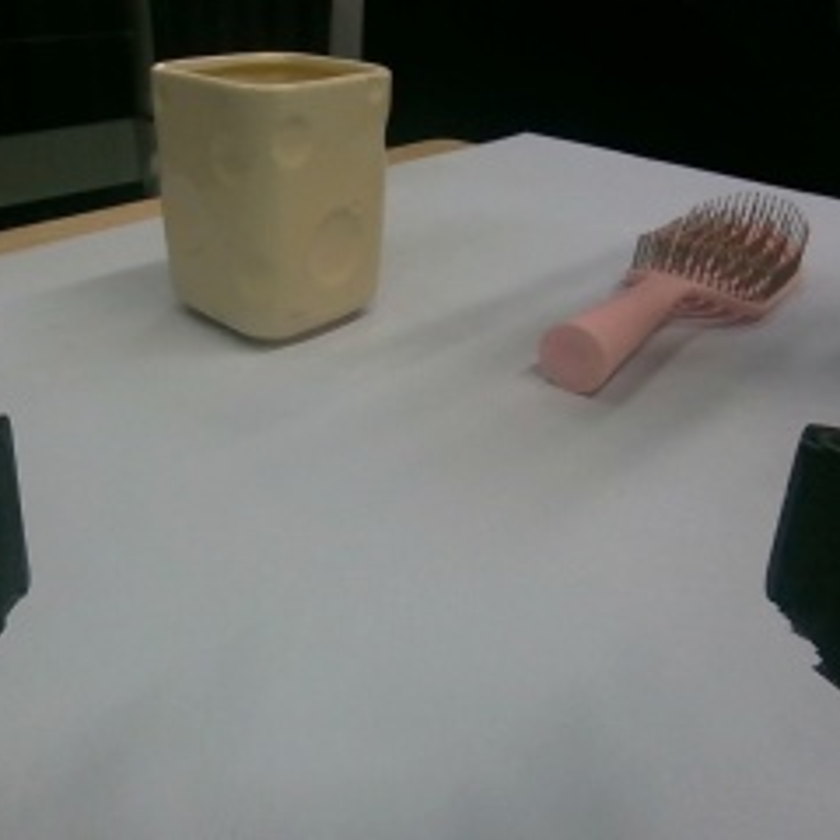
Width-wise, the cup comes in at 9.7cm.
Between the pink hairbrush and the cup, the one that lies farther from the camera is the pink hairbrush.
